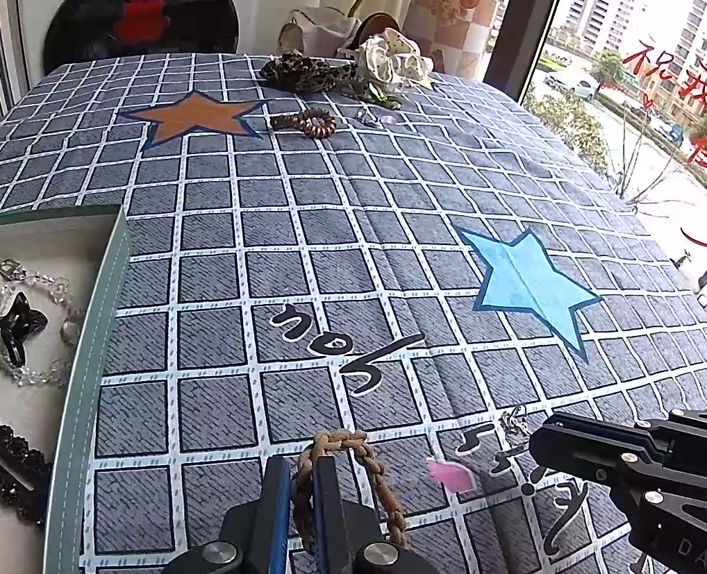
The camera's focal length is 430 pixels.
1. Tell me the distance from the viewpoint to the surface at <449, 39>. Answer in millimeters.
Around 756 mm.
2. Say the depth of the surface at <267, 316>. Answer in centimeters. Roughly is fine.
Somewhere near 22 cm.
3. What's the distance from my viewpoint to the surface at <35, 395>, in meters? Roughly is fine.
Maybe 0.16 m.
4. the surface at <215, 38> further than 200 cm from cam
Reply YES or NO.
NO.
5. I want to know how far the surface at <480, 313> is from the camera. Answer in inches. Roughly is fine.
Looks like 10 in.
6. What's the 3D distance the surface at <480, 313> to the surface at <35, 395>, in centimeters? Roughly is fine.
25 cm or so.
